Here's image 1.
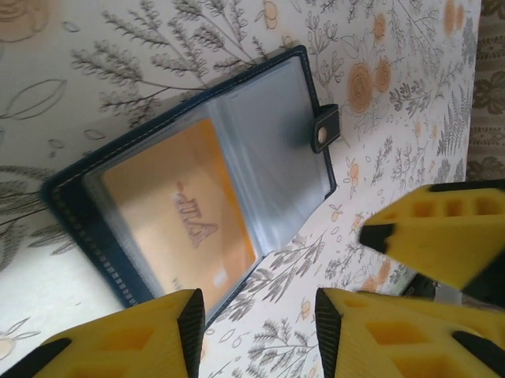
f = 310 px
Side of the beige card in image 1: left.
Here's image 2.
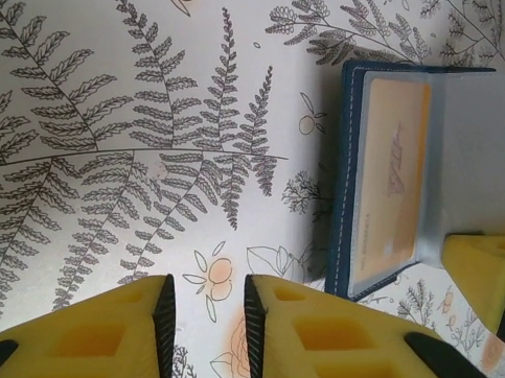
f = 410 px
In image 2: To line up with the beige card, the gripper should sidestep right.
